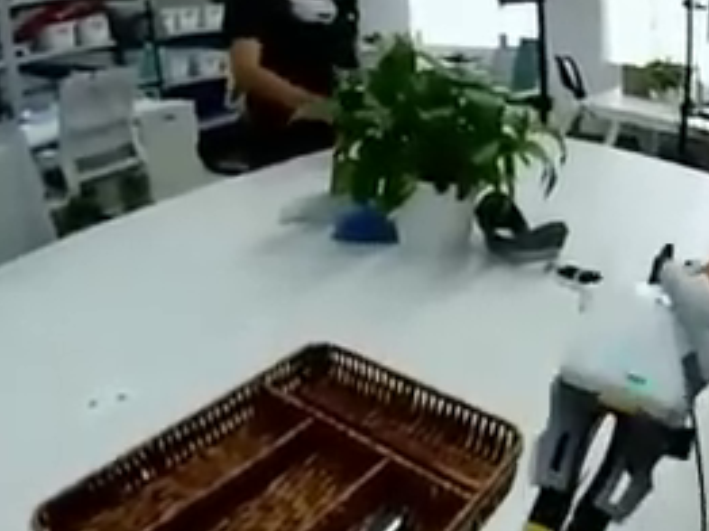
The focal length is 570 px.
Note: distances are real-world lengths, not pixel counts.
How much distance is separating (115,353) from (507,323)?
1.701ft

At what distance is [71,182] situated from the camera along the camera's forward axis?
2.550m

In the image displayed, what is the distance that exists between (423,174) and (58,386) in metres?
0.598

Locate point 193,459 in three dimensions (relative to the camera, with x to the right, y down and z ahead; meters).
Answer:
(-0.147, 0.180, 0.495)

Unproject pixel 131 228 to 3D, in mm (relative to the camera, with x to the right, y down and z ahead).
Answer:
(-455, -82, 1114)

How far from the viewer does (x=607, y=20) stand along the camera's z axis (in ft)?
15.280

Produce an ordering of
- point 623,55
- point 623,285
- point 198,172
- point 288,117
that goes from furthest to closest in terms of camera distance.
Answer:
point 623,55 > point 198,172 > point 288,117 > point 623,285

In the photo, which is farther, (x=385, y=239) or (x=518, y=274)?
(x=385, y=239)

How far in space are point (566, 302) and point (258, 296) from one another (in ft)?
1.497

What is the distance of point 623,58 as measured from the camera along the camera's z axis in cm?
468.1

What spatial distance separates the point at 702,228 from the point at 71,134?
2610mm

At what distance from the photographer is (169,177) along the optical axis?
3.093 m

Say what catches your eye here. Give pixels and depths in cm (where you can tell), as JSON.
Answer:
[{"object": "potted plant", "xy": [420, 139], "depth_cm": 82.3}, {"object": "brown wicker basket", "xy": [217, 483]}]

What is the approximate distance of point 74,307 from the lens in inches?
31.24

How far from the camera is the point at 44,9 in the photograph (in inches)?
167.05

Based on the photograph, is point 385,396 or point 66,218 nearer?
point 385,396

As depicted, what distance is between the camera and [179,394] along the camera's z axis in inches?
23.61

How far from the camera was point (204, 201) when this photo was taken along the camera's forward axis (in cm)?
125.8
